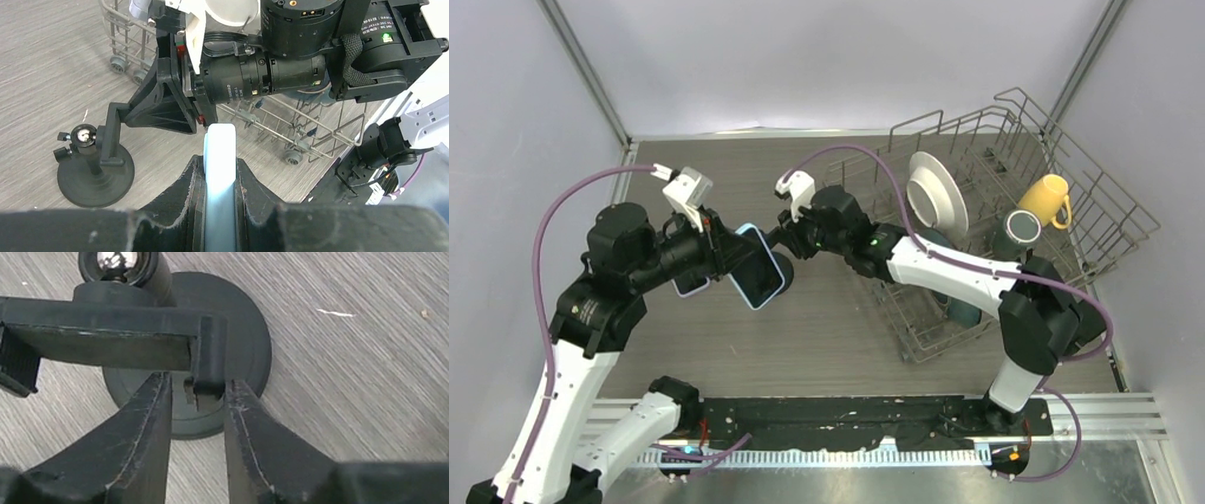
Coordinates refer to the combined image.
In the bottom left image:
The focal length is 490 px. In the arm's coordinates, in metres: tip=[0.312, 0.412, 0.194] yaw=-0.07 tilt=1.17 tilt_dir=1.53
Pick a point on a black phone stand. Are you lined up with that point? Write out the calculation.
Black phone stand: at (102, 338)
Going straight down, the gripper lands at: (194, 390)
Gap right in the picture ≈ -0.025 m
Gap up in the picture ≈ 0.012 m
Picture right, in the arm's axes = (cos(yaw), sin(yaw)) = (cos(-0.07), sin(-0.07)) = (0.998, -0.070)
Picture up, in the arm's axes = (-sin(yaw), cos(yaw)) = (0.070, 0.998)
Move = gap right * picture right + gap up * picture up = -0.025 * (0.998, -0.070) + 0.012 * (0.070, 0.998) = (-0.024, 0.014) m
New position = tip + move = (0.312, 0.412) + (-0.024, 0.014) = (0.288, 0.426) m
Length of the move = sqrt((-0.024)^2 + 0.014^2) = 0.028 m
Lined up (within 0.02 m)? 0.028 >= 0.02, so no
